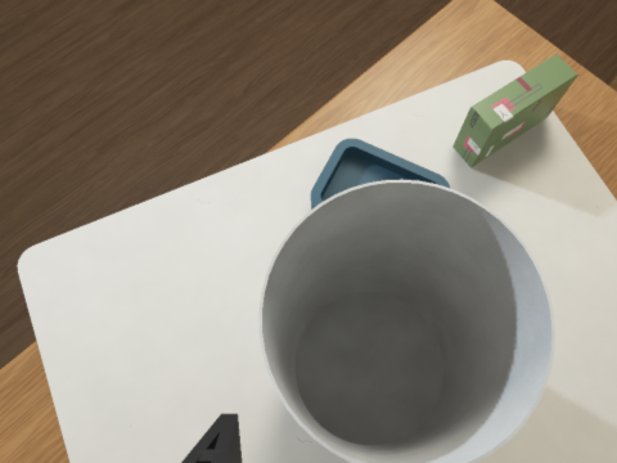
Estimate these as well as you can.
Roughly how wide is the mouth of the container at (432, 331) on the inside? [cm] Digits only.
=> 10.0
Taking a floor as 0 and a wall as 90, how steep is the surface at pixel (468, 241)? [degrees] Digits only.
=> 90
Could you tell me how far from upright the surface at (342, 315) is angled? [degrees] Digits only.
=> 90
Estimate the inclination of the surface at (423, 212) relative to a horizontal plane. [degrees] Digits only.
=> 90
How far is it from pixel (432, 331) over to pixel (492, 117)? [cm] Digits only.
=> 14.7
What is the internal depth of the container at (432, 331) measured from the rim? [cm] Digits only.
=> 16.6
